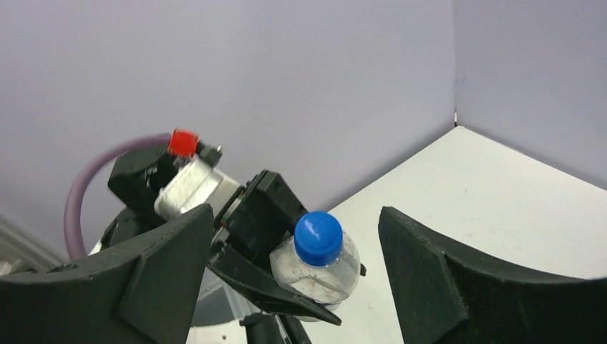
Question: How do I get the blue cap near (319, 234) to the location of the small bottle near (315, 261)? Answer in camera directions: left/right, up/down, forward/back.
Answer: Left: 0.2 cm, down: 1.7 cm and forward: 0.4 cm.

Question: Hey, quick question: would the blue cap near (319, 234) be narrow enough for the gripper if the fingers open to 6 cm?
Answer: Yes.

